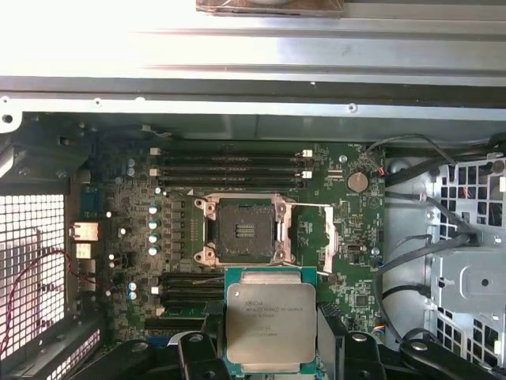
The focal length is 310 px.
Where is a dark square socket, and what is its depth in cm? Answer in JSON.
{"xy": [245, 230], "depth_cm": 31.9}
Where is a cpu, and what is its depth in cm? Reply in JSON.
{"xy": [269, 319], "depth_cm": 14.4}
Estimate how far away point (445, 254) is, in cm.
24.5
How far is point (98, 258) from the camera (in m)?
0.308
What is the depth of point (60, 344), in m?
0.256
